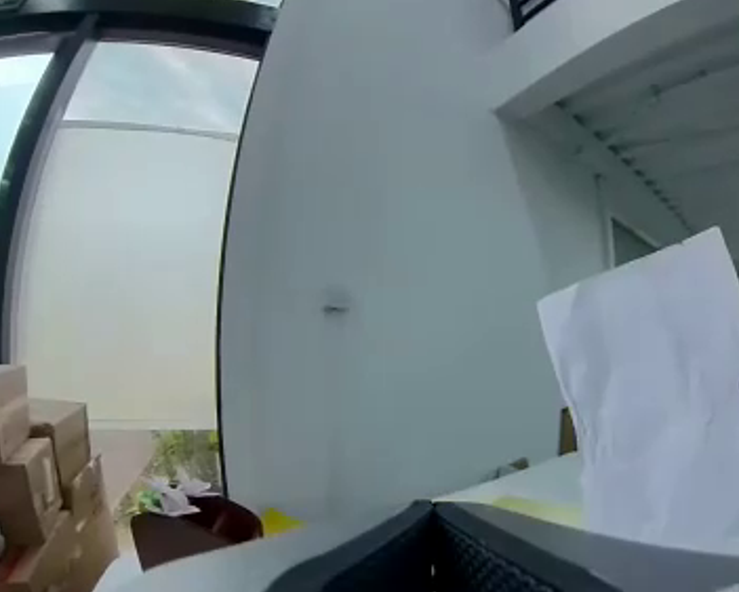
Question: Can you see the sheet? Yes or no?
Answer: yes

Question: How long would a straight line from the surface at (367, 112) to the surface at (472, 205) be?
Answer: about 2.0 feet

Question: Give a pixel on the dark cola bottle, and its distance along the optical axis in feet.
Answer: This photo doesn't show any dark cola bottle.

